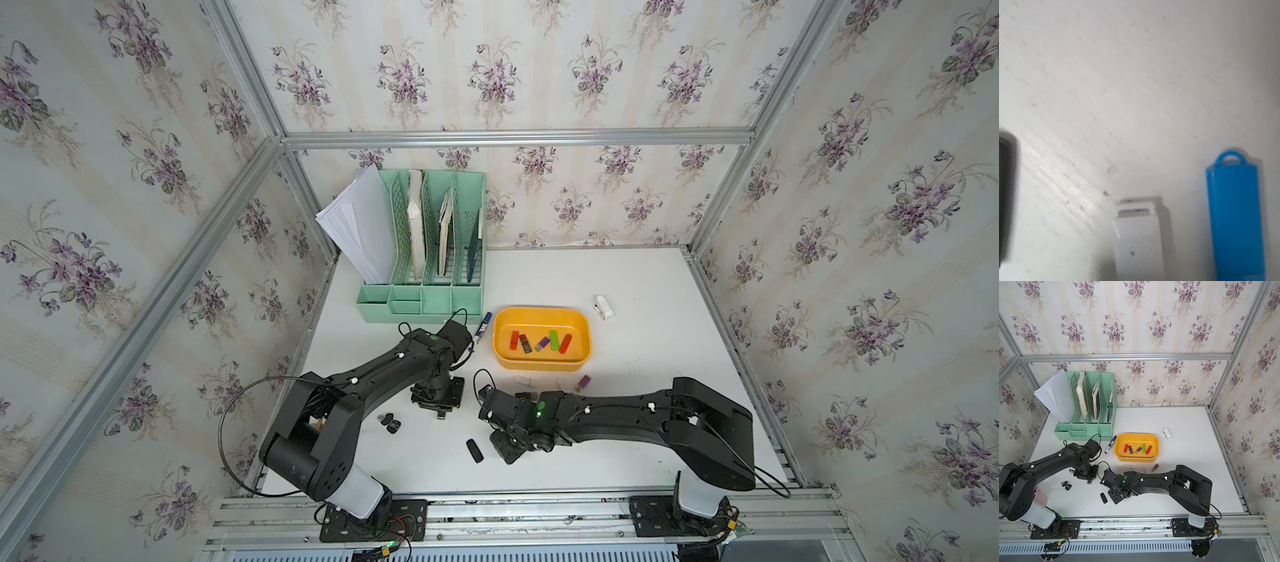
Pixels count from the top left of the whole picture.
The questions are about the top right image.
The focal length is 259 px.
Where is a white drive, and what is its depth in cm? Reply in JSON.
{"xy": [1143, 273], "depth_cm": 9.7}
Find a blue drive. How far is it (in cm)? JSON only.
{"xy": [1237, 233], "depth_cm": 9.0}
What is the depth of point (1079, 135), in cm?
9.8
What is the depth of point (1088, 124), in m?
0.097
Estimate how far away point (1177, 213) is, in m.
0.098
